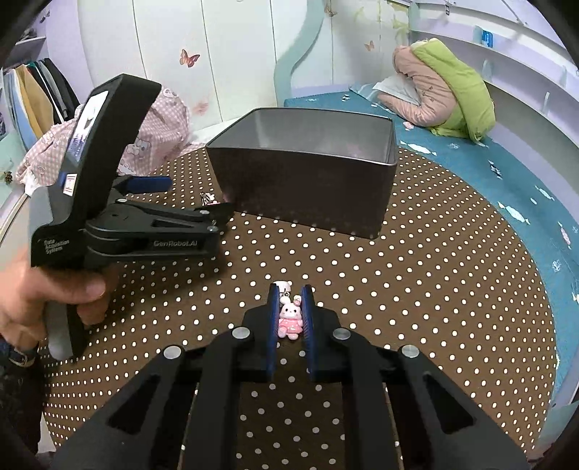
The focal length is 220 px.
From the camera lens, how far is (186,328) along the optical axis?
0.135 meters

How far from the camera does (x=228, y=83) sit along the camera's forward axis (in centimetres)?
110.9

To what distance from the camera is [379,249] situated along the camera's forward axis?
163 millimetres

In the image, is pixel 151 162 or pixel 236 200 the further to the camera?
pixel 151 162

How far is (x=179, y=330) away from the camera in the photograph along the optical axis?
133 millimetres

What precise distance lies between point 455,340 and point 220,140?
23.7cm

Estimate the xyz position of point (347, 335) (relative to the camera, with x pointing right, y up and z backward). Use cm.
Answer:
(2.0, -3.5, -7.2)

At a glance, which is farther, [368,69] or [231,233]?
[368,69]

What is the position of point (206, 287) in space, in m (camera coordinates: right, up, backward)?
(-0.062, -0.039, -0.156)

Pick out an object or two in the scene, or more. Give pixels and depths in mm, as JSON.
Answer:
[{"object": "pink bunny charm", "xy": [288, 320], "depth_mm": 124}, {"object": "dotted table", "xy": [434, 289], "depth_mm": 134}]

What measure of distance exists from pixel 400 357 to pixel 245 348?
2.04 inches

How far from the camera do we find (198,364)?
0.198 ft

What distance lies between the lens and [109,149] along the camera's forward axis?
84 millimetres

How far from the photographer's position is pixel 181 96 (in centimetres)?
105.6

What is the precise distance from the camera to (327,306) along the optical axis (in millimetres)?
139

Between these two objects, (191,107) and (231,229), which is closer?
(231,229)

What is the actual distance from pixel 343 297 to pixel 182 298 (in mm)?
118

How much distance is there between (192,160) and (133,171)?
527 millimetres
